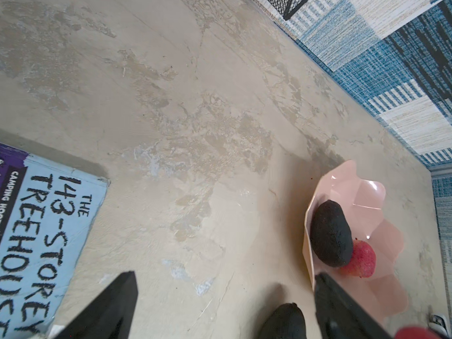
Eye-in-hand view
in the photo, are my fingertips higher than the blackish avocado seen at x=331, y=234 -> No.
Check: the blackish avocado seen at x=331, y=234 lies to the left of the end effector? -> No
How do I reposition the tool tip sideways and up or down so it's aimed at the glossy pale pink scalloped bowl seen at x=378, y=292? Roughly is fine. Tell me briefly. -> Slide 10 in right and 10 in down.
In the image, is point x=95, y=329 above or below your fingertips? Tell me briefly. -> Point x=95, y=329 appears below the fingertips in the image.
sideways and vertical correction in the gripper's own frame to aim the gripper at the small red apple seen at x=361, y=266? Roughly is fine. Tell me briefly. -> Move the gripper 8 in right and 8 in down.
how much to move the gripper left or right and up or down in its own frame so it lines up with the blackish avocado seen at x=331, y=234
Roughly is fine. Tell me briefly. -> Move 6 in right and 6 in down.
